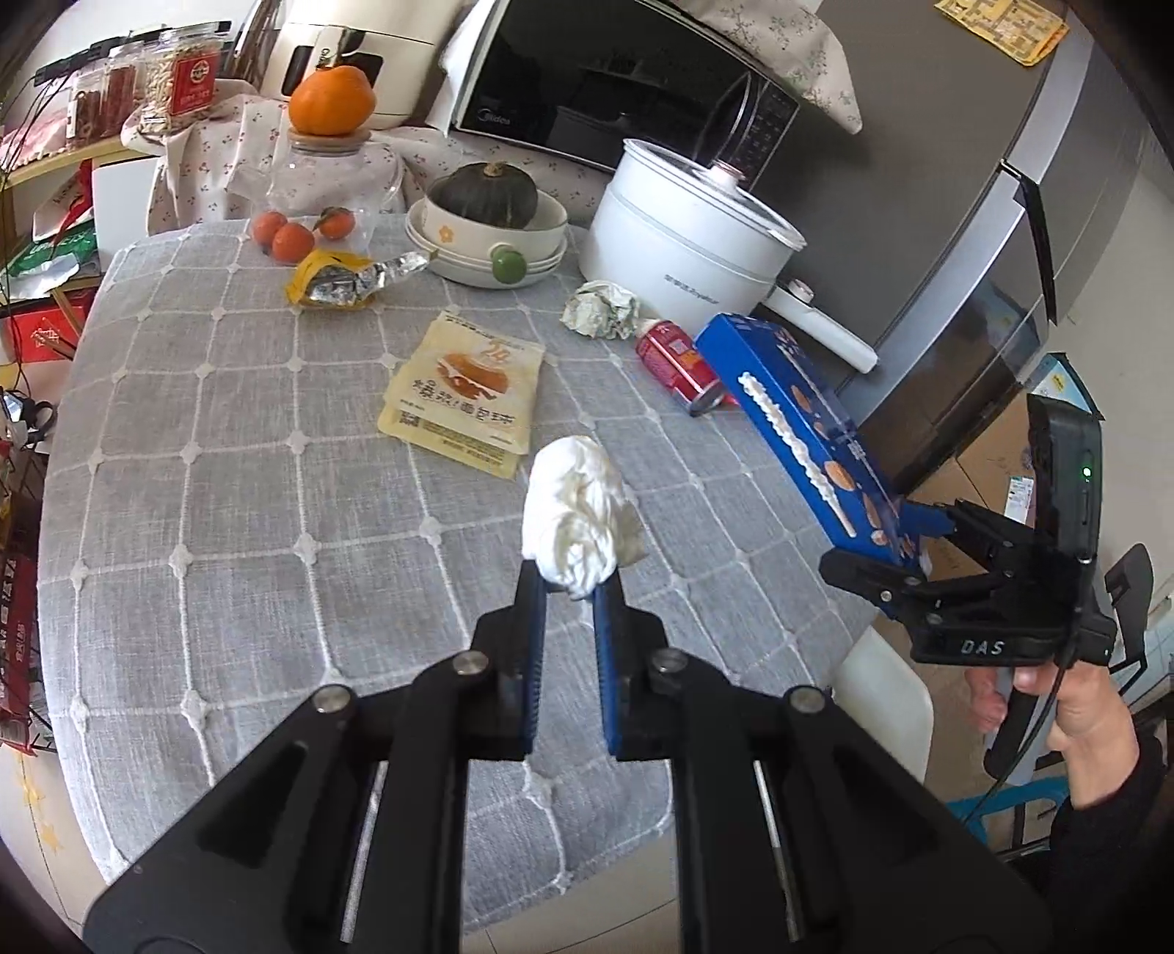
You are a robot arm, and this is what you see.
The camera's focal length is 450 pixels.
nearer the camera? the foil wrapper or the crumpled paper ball the foil wrapper
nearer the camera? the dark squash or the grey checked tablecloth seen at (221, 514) the grey checked tablecloth
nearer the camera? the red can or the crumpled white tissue the crumpled white tissue
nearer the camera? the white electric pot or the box the box
